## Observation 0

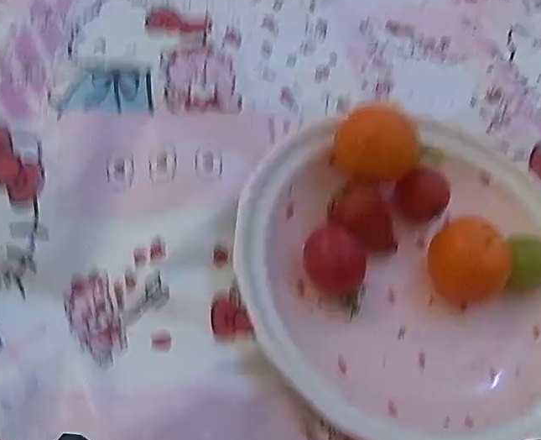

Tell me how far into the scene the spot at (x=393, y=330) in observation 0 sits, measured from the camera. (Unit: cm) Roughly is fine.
24 cm

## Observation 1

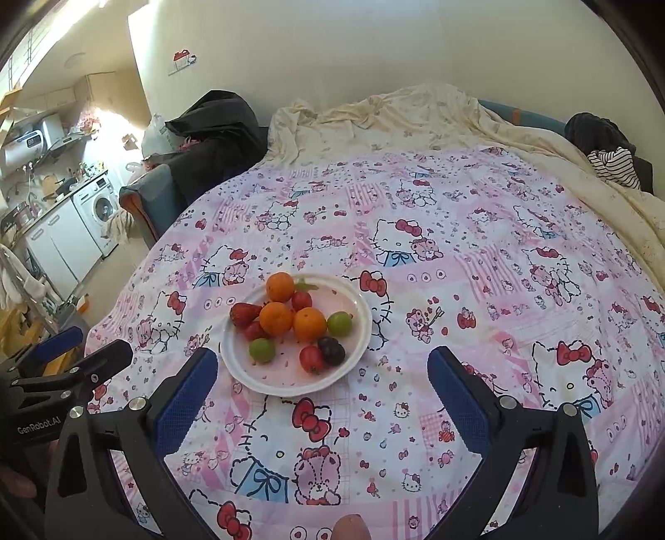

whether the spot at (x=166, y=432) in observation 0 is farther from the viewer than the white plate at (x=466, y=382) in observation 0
no

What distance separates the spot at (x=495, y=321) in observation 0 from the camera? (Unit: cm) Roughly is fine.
25 cm

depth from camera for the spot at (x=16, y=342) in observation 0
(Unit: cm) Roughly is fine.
20 cm

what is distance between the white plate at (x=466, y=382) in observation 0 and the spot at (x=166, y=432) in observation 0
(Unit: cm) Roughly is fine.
15 cm

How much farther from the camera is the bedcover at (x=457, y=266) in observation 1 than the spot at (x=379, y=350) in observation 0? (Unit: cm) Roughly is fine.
11 cm

